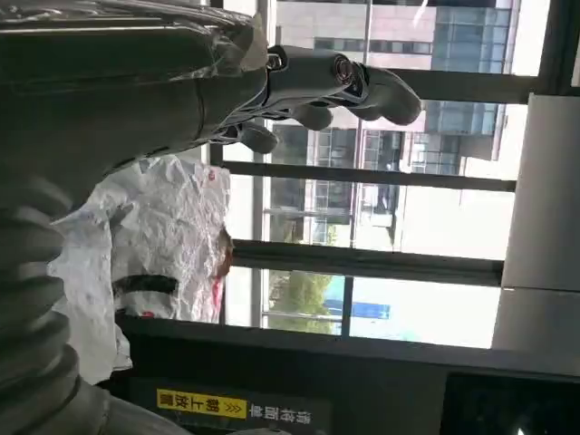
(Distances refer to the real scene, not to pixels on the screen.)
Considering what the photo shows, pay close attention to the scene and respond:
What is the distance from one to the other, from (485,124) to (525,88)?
0.24m

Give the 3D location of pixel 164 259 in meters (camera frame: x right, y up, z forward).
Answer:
(-0.144, -0.049, 0.465)

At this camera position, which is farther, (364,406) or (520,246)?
(520,246)

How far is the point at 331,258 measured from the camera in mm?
2299

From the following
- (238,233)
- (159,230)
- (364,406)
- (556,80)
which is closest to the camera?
(364,406)

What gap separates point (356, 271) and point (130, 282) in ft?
6.26

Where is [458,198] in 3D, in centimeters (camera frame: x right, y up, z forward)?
(90.8, 10.5, 201.9)

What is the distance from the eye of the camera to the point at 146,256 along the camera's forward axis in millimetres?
448

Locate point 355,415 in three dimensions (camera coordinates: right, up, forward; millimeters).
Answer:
(58, -174, 334)

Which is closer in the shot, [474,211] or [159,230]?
[159,230]

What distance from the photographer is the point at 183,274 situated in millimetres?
495

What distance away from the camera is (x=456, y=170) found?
1.98 m

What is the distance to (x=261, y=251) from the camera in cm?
243.2

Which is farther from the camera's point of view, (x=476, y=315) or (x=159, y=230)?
(x=476, y=315)

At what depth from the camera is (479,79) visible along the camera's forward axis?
1840mm

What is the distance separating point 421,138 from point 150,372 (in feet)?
6.28

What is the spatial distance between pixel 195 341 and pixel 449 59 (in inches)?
78.90

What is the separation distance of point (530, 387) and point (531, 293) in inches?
76.00

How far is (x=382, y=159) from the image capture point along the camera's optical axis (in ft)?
6.77

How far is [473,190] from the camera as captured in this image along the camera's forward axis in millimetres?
1985

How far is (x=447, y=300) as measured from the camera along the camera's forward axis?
2157mm

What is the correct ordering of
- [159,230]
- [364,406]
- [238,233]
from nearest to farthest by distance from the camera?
[364,406] → [159,230] → [238,233]

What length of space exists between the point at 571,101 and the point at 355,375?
1995 mm
